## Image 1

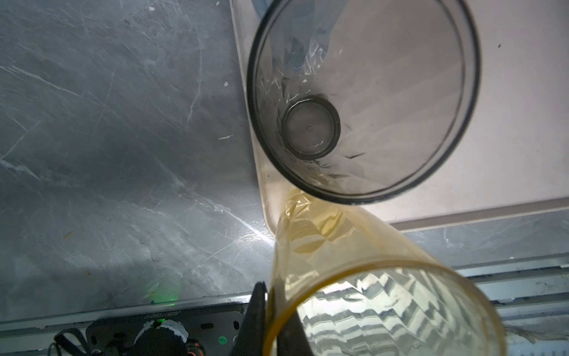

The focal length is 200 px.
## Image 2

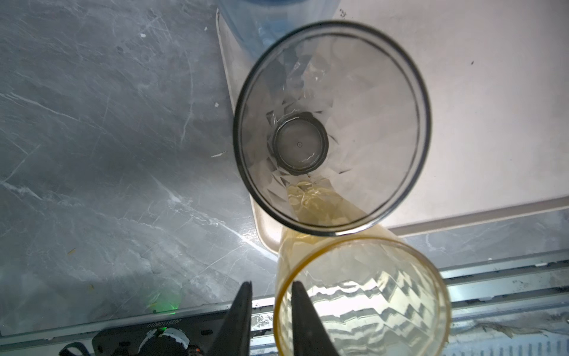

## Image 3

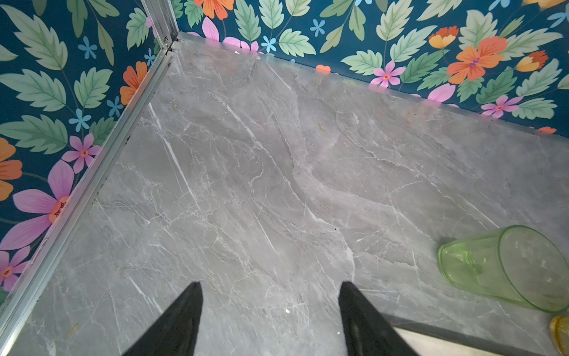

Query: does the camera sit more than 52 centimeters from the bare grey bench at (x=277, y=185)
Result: no
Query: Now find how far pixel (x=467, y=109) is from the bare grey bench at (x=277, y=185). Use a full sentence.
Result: The estimated distance from pixel (x=467, y=109) to the bare grey bench at (x=277, y=185) is 46.9 centimeters.
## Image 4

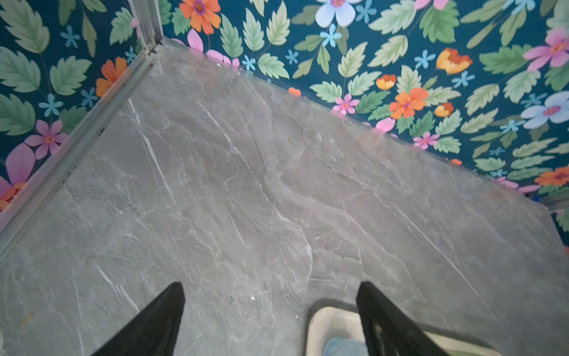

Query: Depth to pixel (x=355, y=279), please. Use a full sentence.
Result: From the look of it, pixel (x=355, y=279) is 34.3 centimeters from the camera.
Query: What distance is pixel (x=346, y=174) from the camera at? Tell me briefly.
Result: The camera sees pixel (x=346, y=174) at a depth of 43.0 centimeters.
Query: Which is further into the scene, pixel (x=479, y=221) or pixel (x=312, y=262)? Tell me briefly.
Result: For pixel (x=479, y=221) versus pixel (x=312, y=262), the deeper object is pixel (x=479, y=221).
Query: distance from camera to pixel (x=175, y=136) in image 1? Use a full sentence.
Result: From where the picture was taken, pixel (x=175, y=136) in image 1 is about 22.3 centimeters away.
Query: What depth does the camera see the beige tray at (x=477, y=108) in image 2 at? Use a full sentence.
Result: The beige tray at (x=477, y=108) in image 2 is at a depth of 21.0 centimeters.
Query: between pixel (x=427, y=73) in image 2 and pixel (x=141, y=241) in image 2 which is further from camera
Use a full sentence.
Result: Of pixel (x=427, y=73) in image 2 and pixel (x=141, y=241) in image 2, the one sitting further away is pixel (x=141, y=241) in image 2.
